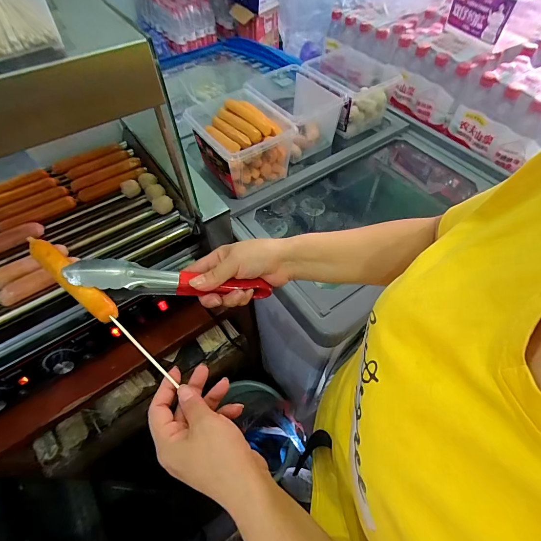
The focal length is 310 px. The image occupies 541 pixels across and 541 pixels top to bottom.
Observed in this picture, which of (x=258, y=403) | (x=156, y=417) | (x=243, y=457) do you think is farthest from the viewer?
(x=258, y=403)

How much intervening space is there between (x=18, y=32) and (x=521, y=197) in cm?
43.1

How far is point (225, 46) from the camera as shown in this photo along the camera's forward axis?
1257 mm

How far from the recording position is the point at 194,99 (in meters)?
1.385

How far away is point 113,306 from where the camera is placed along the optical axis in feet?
1.071

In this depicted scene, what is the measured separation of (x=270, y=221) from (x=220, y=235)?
501 millimetres

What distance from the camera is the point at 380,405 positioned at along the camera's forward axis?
0.218 m

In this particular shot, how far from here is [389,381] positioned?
22.1cm

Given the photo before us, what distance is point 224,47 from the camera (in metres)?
1.271

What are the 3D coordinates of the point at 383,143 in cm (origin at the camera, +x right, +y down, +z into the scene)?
(28.6, -32.1, 77.9)

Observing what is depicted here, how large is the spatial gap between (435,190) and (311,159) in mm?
557

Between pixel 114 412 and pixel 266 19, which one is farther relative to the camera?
pixel 266 19

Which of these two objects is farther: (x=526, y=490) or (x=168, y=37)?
(x=168, y=37)

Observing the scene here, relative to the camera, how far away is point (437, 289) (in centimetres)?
23.2

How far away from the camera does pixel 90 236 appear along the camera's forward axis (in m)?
0.536

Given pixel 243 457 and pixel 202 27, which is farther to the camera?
pixel 202 27

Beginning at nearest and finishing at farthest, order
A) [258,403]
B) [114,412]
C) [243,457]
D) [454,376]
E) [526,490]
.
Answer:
[526,490]
[454,376]
[243,457]
[114,412]
[258,403]

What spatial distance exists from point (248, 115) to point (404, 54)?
1.812 ft

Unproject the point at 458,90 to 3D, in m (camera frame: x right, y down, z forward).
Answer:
(0.461, -0.444, 0.753)

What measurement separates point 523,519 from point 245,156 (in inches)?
21.98

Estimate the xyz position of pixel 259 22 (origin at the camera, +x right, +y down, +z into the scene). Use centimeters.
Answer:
(-8.4, -182.3, 226.3)

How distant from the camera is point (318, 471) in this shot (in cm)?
43.3

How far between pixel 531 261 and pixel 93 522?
4.527ft
